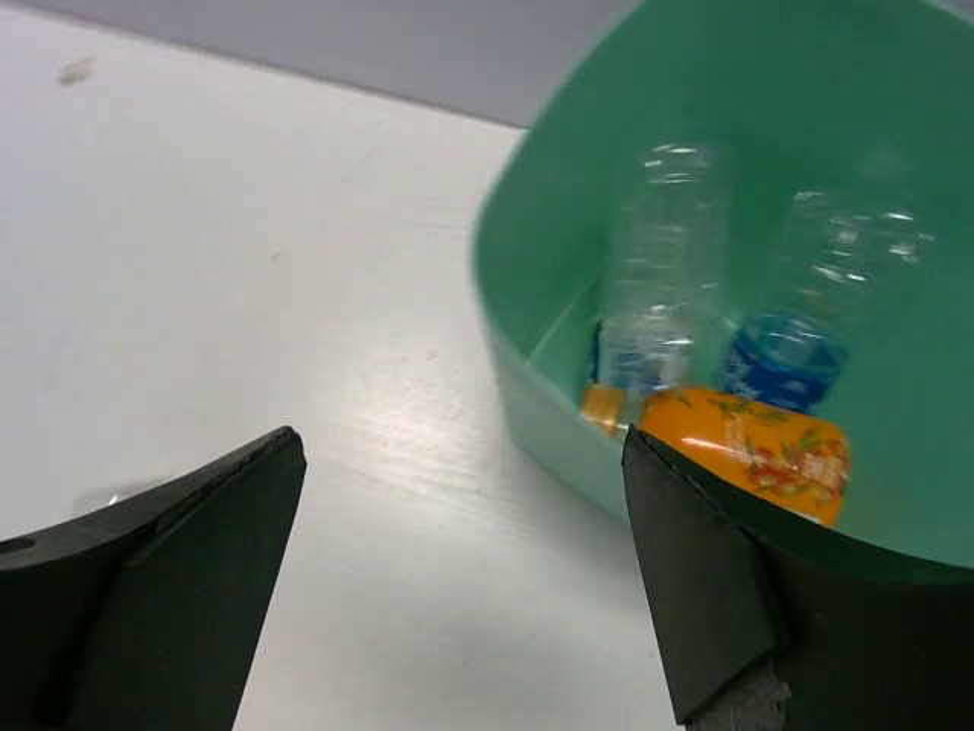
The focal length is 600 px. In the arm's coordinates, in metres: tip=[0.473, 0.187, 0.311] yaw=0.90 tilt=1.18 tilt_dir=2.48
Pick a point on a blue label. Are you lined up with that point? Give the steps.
Blue label: at (752, 376)
Where the gripper would land, going straight down: (485, 516)
Offset right in the image ≈ 0.149 m
Offset up in the image ≈ 0.067 m
Image right, in the arm's axes = (cos(yaw), sin(yaw)) = (cos(0.90), sin(0.90)) = (0.622, 0.783)
Image up, in the arm's axes = (-sin(yaw), cos(yaw)) = (-0.783, 0.622)
Move = offset right × image right + offset up × image up = 0.149 × (0.622, 0.783) + 0.067 × (-0.783, 0.622) = (0.040, 0.158) m
New position = tip + move = (0.473, 0.187) + (0.040, 0.158) = (0.513, 0.345) m
Distance to move = √(0.040² + 0.158²) = 0.163 m
Lined up (within 0.02 m)? 0.163 ≥ 0.02, so no
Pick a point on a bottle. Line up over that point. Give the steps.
Bottle: at (667, 239)
Where the gripper would land, going straight down: (485, 516)
Offset right in the image ≈ 0.110 m
Offset up in the image ≈ 0.152 m
Image right, in the arm's axes = (cos(yaw), sin(yaw)) = (cos(0.90), sin(0.90)) = (0.622, 0.783)
Image up, in the arm's axes = (-sin(yaw), cos(yaw)) = (-0.783, 0.622)
Move = offset right × image right + offset up × image up = 0.110 × (0.622, 0.783) + 0.152 × (-0.783, 0.622) = (-0.051, 0.181) m
New position = tip + move = (0.473, 0.187) + (-0.051, 0.181) = (0.422, 0.368) m
Distance to move = √((-0.051)² + 0.181²) = 0.188 m
Lined up to begin with (within 0.02 m)? 0.188 ≥ 0.02, so no
